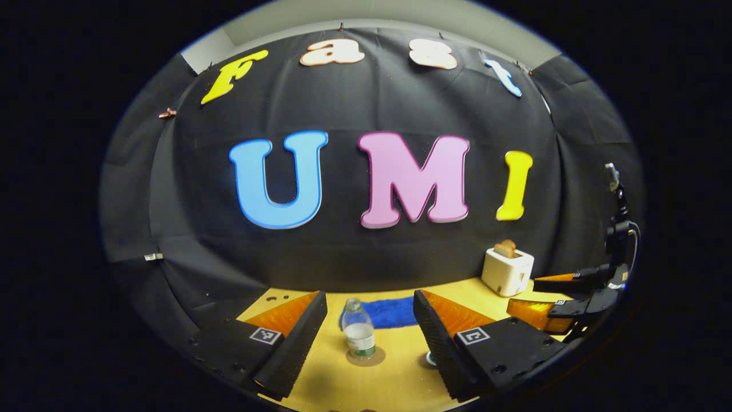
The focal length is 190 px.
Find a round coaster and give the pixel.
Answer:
(366,358)

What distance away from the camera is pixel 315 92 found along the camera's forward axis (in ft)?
1.555

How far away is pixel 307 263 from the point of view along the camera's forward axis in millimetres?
578

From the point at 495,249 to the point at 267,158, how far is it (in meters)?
0.909

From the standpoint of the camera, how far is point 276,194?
1.686 ft

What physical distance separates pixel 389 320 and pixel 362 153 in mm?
570

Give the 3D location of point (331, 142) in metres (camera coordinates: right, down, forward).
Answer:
(-0.103, -0.223, 0.505)

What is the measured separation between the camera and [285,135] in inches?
19.38

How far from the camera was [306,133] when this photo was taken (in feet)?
1.615

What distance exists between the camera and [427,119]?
50.5 centimetres

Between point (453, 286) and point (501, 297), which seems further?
point (453, 286)

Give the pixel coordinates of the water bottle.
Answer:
[358,331]

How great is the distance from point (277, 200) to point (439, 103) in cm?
64.8

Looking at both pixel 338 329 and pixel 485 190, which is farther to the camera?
pixel 485 190

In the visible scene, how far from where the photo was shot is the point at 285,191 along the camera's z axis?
0.514 m

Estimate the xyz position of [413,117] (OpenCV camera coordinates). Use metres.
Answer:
(0.148, -0.332, 0.502)

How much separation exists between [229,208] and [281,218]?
8.94 inches

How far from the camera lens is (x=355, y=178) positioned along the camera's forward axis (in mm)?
524
